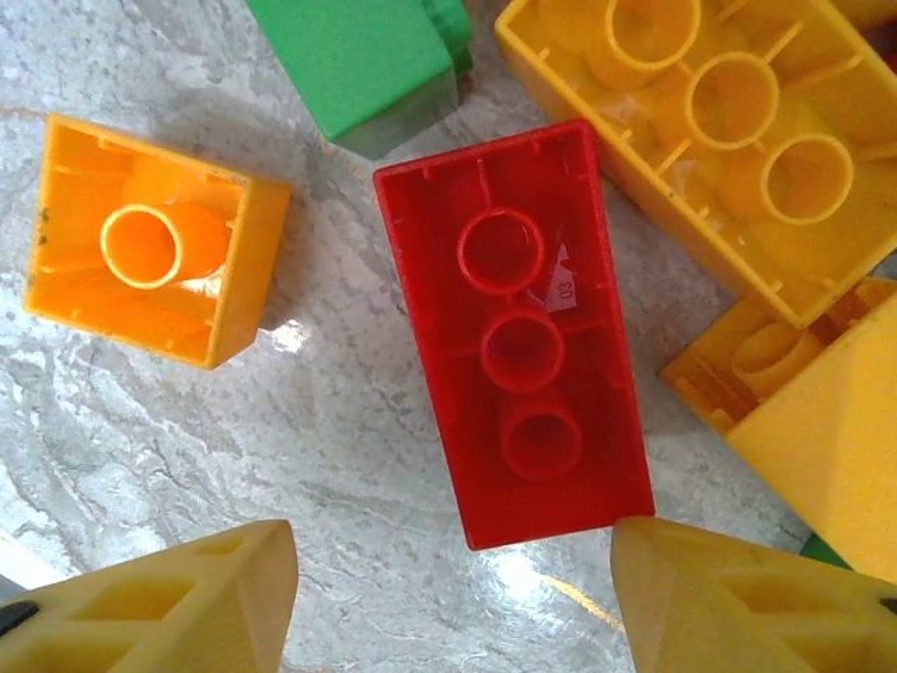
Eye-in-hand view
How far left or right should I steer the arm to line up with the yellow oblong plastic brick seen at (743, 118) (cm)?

right by 4.3

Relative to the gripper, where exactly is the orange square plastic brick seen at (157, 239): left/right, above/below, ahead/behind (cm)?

left by 5.2, up by 4.7 and forward by 2.3

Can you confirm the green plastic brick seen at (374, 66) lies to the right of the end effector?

no

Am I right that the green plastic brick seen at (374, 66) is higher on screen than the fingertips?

yes

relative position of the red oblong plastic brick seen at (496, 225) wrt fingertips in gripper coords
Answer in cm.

right by 0.6, up by 5.3 and forward by 1.0

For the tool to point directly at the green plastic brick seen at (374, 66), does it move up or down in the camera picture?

up

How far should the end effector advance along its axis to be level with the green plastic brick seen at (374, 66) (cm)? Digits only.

0.9

